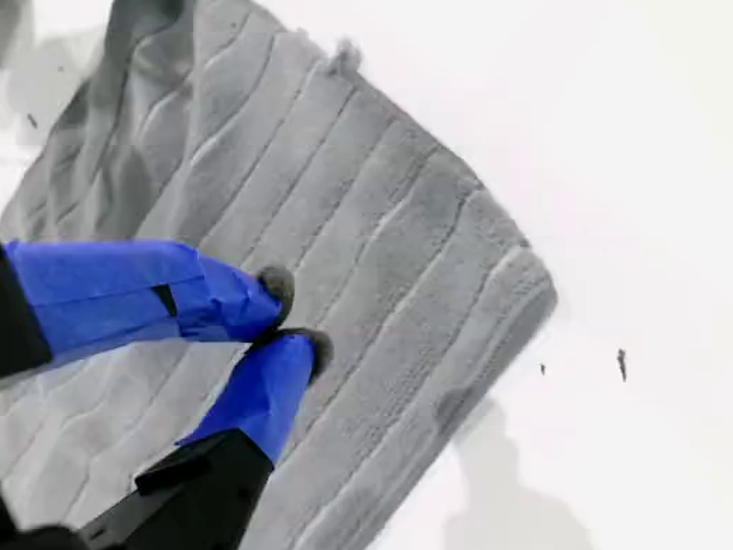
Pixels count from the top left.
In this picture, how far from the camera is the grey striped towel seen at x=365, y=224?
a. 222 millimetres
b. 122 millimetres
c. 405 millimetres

a

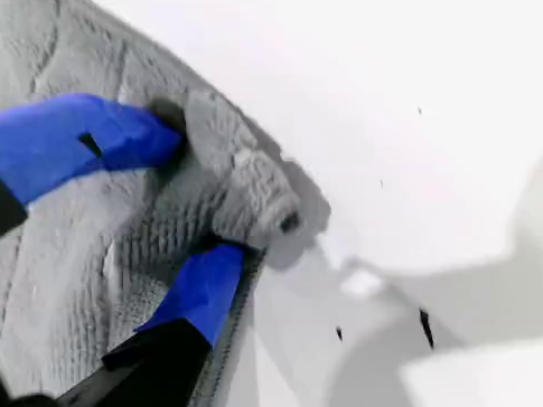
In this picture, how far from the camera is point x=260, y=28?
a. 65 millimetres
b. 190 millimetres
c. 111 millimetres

c

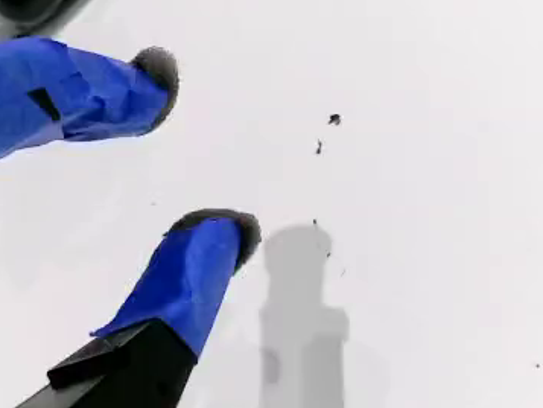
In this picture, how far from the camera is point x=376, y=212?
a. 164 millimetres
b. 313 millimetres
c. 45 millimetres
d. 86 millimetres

a

